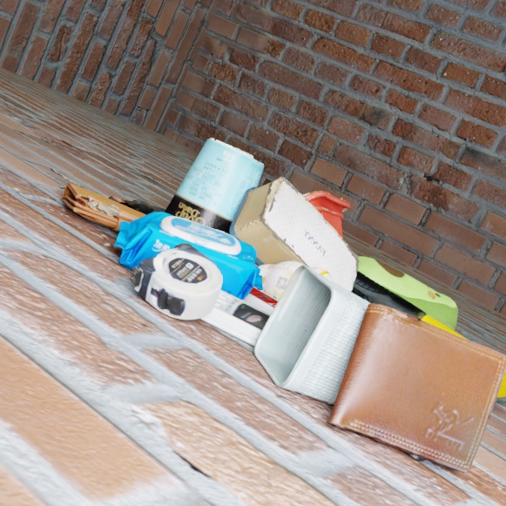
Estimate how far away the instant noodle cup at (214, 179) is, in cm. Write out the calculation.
Endpoints: (239, 148), (196, 222)
Actual span ≈ 10.7 cm
Apparent span = sqrt((239 - 196)^2 + (222 - 148)^2) = 86 px
Focal length ≈ 800 px
Distance from the camera = focal length * actual span / apparent span = 800 * 10.7 / 86 = 99.5 cm
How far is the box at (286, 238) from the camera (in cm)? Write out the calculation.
Endpoints: (249, 191), (351, 290)
Actual span ≈ 17.4 cm
Apparent span = sqrt((351 - 249)^2 + (290 - 191)^2) = 142 px
Distance from the camera = focal length * actual span / apparent span = 800 * 17.4 / 142 = 98.0 cm
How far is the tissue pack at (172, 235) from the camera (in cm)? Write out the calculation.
Endpoints: (115, 238), (261, 279)
Actual span ≈ 15.5 cm
Apparent span = sqrt((261 - 115)^2 + (279 - 238)^2) = 152 px
Distance from the camera = focal length * actual span / apparent span = 800 * 15.5 / 152 = 81.6 cm
